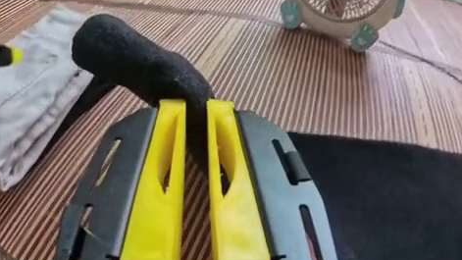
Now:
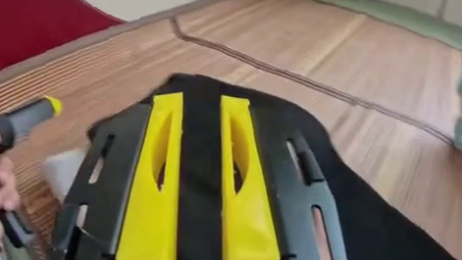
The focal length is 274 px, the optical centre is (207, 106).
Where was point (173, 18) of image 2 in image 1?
out of view
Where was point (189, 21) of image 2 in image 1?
out of view
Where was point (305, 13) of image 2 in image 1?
out of view
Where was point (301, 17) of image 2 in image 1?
out of view
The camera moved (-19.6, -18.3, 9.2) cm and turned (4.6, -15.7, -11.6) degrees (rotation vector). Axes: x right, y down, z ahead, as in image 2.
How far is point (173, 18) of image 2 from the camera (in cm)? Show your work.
In image 1: out of view, so can't triangulate
Depth ≈ 103.4 cm
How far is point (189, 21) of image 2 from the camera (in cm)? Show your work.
In image 1: out of view, so can't triangulate
Depth ≈ 106.8 cm
